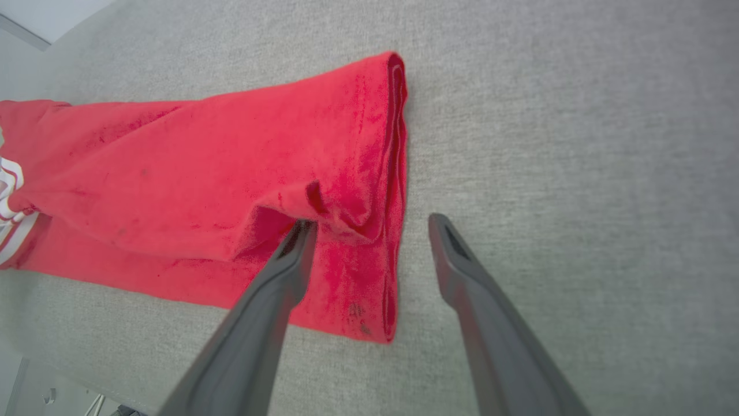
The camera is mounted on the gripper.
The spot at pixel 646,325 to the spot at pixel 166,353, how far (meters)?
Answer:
0.238 m
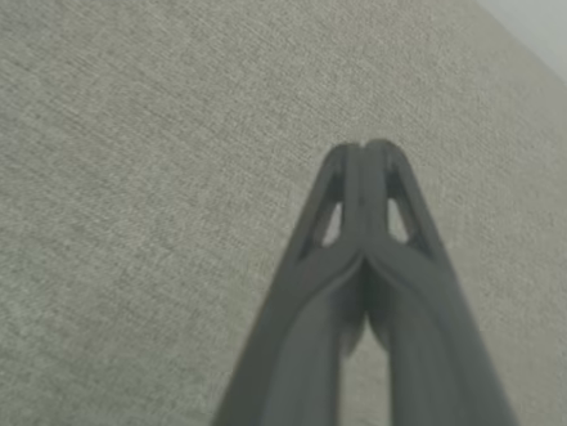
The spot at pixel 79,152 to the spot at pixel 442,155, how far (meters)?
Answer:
0.164 m
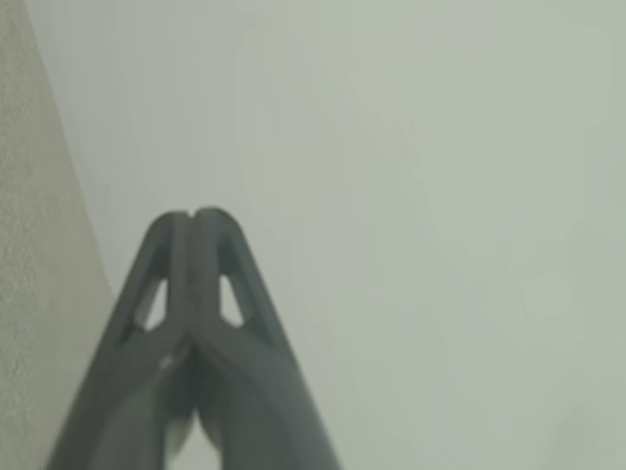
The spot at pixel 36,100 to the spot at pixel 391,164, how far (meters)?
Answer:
0.398 m
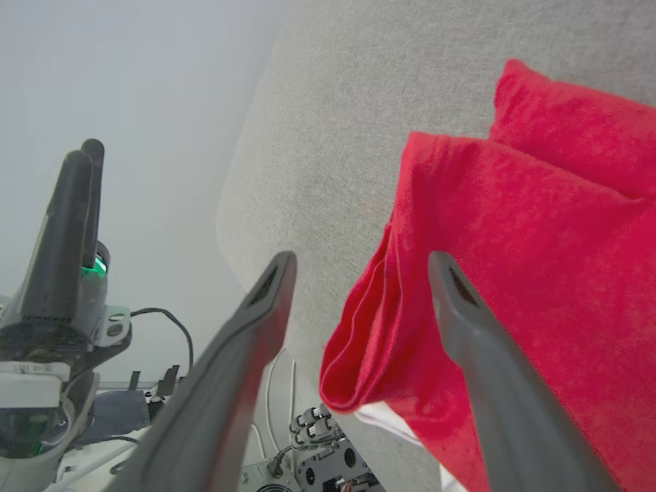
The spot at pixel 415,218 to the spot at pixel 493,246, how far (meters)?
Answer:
0.040 m
